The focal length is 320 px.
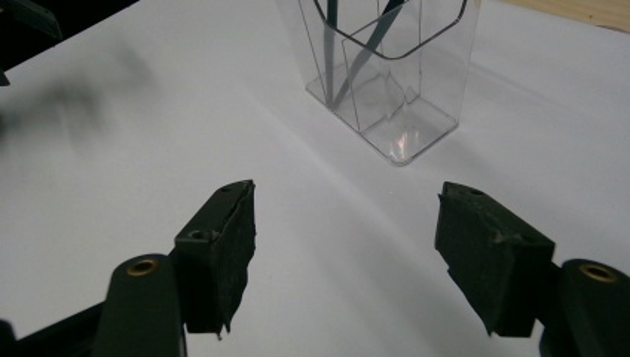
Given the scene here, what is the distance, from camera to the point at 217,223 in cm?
7.3

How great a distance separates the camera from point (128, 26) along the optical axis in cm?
47.6

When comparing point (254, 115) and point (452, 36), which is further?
point (254, 115)

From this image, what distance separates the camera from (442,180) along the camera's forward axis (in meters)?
0.21

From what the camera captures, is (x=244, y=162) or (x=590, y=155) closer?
(x=590, y=155)

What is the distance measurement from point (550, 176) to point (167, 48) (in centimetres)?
42.7

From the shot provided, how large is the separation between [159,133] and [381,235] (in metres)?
0.24

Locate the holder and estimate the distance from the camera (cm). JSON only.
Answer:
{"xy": [394, 89], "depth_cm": 16.8}

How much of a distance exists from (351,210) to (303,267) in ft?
0.16

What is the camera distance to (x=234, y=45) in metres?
0.37

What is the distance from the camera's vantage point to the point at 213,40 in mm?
391

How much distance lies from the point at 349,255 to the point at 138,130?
10.00 inches

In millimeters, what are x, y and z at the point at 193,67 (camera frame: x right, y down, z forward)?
(-137, -126, 366)

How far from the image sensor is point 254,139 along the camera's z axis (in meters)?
0.27

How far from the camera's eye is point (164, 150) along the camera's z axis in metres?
0.29

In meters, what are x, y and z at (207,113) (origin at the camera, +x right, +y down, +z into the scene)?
(-0.103, -0.062, 0.311)

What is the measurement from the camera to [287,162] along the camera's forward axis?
0.25 m

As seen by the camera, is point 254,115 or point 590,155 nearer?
point 590,155
